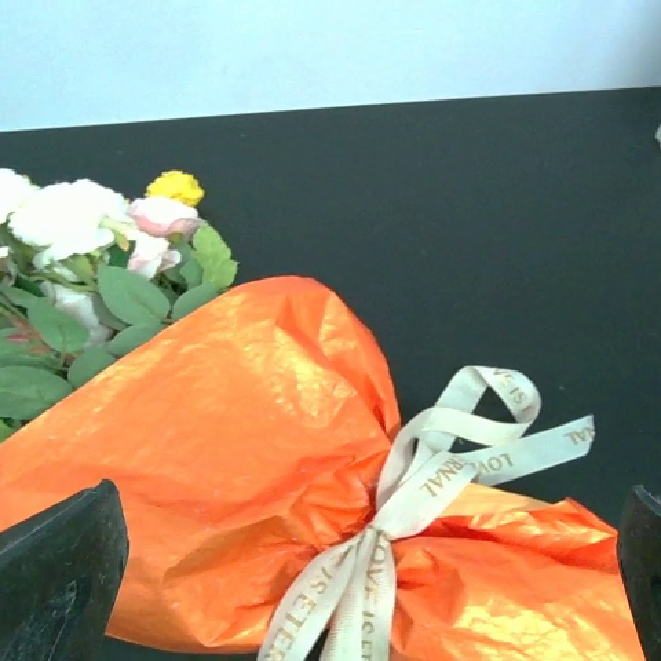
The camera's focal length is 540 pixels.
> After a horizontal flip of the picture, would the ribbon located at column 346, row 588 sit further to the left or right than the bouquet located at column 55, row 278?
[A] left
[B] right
[A] left
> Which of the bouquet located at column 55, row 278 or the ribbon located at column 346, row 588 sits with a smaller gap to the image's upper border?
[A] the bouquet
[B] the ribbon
[A] the bouquet
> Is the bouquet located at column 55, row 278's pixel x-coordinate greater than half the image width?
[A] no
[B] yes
[A] no
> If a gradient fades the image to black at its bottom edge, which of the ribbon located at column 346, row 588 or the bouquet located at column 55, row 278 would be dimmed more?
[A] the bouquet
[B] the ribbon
[B] the ribbon
